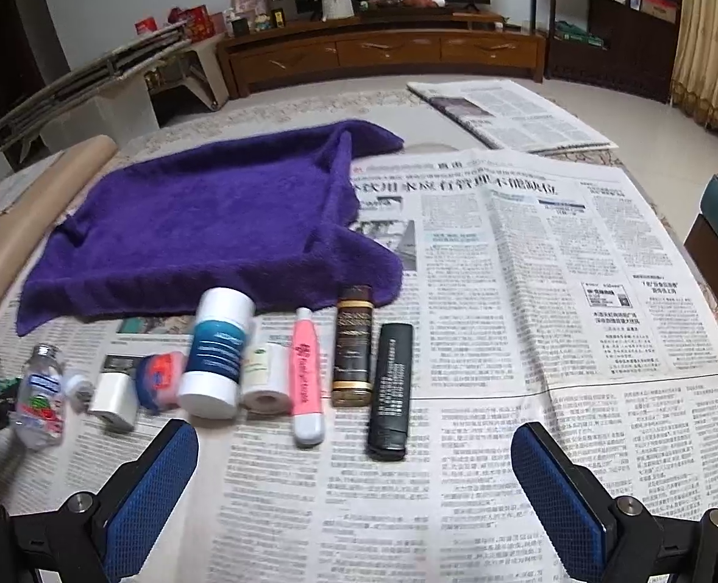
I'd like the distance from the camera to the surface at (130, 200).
0.399 m
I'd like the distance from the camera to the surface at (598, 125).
1.374 m
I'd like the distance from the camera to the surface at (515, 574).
0.128 m
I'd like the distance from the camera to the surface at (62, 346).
0.257 m
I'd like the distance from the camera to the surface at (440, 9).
1.542 m
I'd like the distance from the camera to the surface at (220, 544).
0.153 m
